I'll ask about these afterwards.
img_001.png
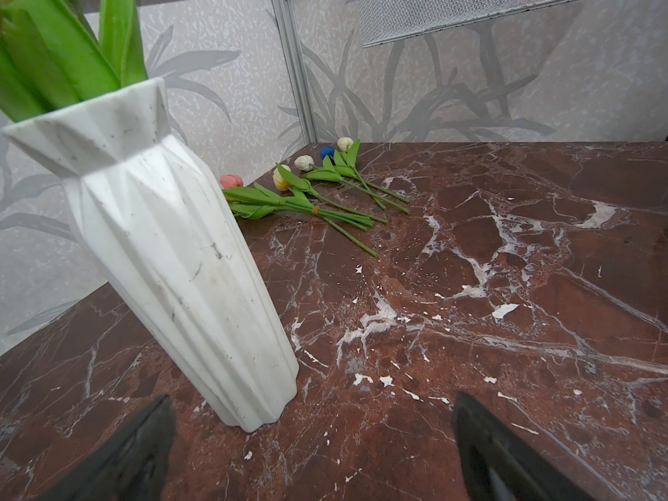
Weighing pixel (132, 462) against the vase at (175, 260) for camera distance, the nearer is pixel (132, 462).
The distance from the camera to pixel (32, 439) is 26.6 centimetres.
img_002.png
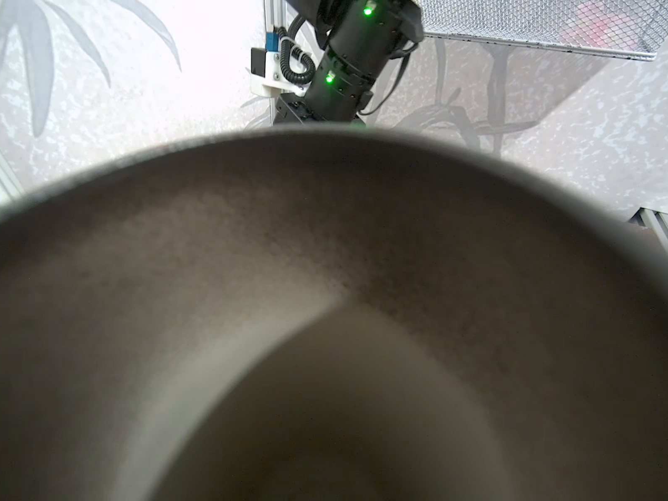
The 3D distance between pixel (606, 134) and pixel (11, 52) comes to 82.0 centimetres.
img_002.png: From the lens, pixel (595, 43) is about 35.4 centimetres away.
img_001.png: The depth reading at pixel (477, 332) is 27.3 centimetres.
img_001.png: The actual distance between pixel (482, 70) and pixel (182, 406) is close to 71.4 centimetres.
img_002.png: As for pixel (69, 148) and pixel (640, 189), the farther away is pixel (640, 189).
